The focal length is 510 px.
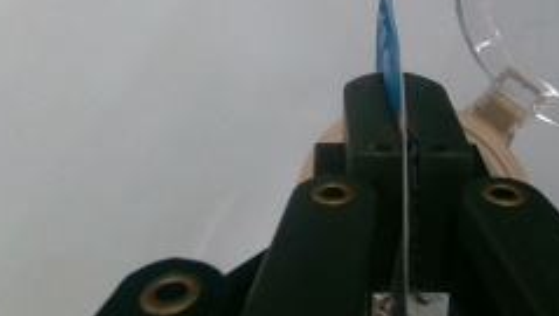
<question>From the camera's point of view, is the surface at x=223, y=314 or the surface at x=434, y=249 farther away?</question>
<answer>The surface at x=434, y=249</answer>
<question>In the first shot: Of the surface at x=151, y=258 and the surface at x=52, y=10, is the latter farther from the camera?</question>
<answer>Yes</answer>
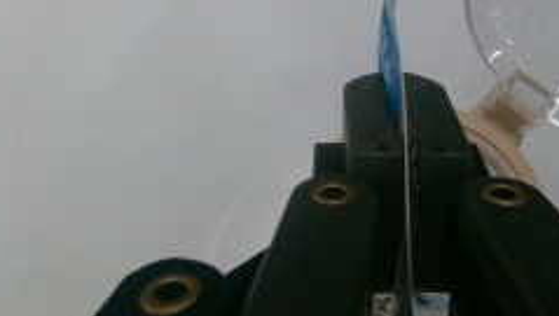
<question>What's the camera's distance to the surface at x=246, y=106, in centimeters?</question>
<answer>27.1 cm</answer>
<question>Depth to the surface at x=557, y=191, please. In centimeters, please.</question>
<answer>25.6 cm</answer>
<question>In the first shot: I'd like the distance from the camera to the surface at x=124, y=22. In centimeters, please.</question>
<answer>29.2 cm</answer>
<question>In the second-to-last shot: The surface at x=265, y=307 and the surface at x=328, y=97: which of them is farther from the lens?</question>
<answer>The surface at x=328, y=97</answer>
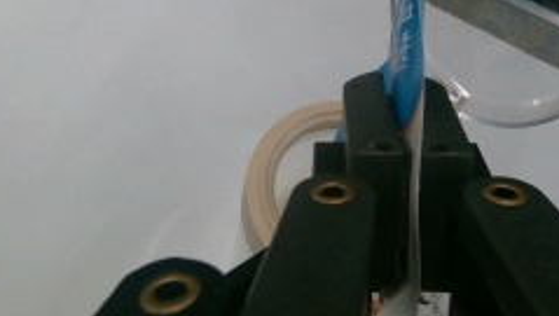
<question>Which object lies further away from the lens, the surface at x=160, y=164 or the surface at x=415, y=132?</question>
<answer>The surface at x=160, y=164</answer>
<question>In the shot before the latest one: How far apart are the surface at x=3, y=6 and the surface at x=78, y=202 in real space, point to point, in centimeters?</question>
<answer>12.0 cm</answer>
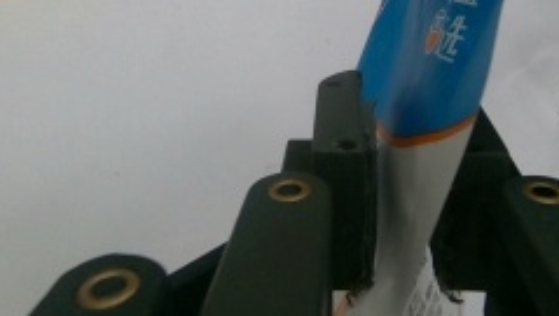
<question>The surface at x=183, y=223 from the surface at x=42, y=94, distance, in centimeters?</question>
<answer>10.9 cm</answer>
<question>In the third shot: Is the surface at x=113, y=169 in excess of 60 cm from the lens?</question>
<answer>No</answer>
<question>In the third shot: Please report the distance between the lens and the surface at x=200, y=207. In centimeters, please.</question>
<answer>27.3 cm</answer>
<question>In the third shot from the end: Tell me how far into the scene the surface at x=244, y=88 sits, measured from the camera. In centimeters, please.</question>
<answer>27.4 cm</answer>
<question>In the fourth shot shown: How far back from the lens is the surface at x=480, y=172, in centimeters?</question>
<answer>8.2 cm</answer>
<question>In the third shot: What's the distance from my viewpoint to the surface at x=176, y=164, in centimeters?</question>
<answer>28.4 cm</answer>
